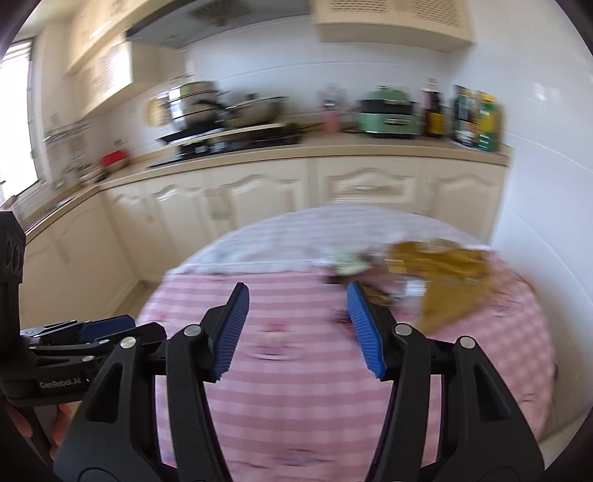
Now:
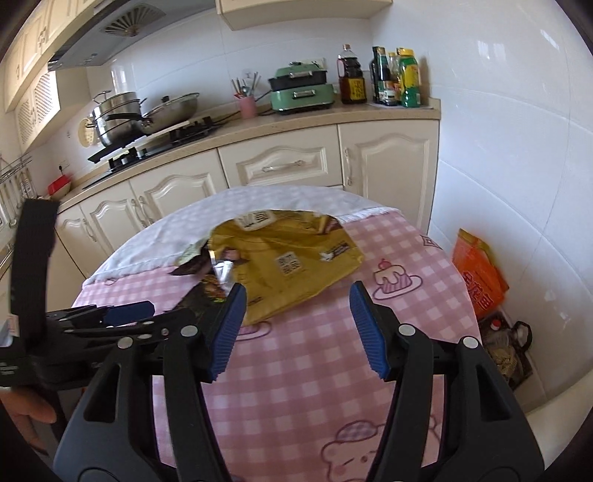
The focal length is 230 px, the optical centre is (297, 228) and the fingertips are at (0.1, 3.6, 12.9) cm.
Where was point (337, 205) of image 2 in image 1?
[452, 238]
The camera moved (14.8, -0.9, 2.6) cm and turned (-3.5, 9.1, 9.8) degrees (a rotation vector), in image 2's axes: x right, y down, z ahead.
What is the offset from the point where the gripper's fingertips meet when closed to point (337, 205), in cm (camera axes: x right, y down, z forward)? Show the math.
Match in image 1: (452, 238)
Lens distortion: too large to triangulate
Depth ≈ 34.1 cm
Right of the camera = (x - centre x) · depth / focal length = (337 - 297) · 34.1 / 230 = 5.9 cm
Down from the camera = (y - centre y) · depth / focal length = (205 - 228) · 34.1 / 230 = -3.4 cm
From the fingertips = (right, down, depth) - fingertips = (5.9, -3.4, 34.1) - (0.1, 3.6, 12.9) = (5.8, -7.0, 21.2) cm
Between the fingers? no
